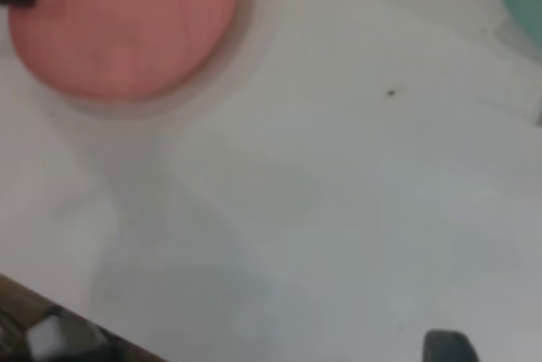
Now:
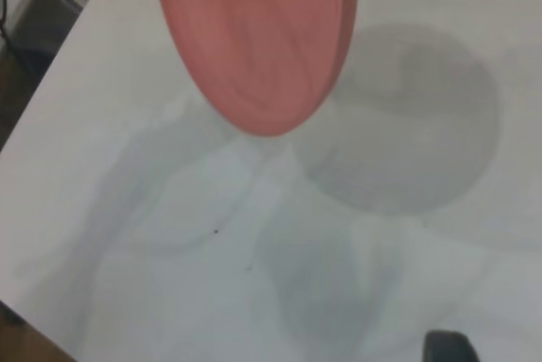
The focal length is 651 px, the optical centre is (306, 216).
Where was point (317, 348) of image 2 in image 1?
[163, 223]
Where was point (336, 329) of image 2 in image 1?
[183, 205]
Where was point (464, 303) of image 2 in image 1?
[304, 179]
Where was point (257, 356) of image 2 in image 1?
[98, 233]
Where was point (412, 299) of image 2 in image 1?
[257, 176]
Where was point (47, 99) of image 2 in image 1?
out of view
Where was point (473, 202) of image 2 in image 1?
[316, 91]
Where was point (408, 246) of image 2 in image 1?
[254, 130]
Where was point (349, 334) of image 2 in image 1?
[195, 210]
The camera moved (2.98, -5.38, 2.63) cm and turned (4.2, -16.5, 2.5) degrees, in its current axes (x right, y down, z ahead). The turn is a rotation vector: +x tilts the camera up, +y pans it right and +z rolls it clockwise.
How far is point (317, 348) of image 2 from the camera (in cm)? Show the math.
Same point in image 1: (163, 223)
Lens distortion: small
With the camera's turn undone = (163, 223) rotated by (-4.2, 16.5, -2.5) degrees = (354, 273)
Parallax in y = 273 - 348 = -75 px
Pixels from centre = 273 - 216 = 57 px
Depth = (focal length * move down - pixels from centre * move ahead) / parallax = (651 * (-5.38) - 57 * 2.63) / (-75) = (-3502.38 - 149.91) / (-75) = -3652.29 / (-75) = 48.7 cm
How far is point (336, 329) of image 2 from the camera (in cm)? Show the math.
Same point in image 1: (183, 205)
Lens distortion: small
With the camera's turn undone = (183, 205) rotated by (-4.2, 16.5, -2.5) degrees = (373, 254)
Parallax in y = 254 - 329 = -75 px
Pixels from centre = 254 - 216 = 38 px
Depth = (focal length * move down - pixels from centre * move ahead) / parallax = (651 * (-5.38) - 38 * 2.63) / (-75) = (-3502.38 - 99.94) / (-75) = -3602.32 / (-75) = 48.0 cm
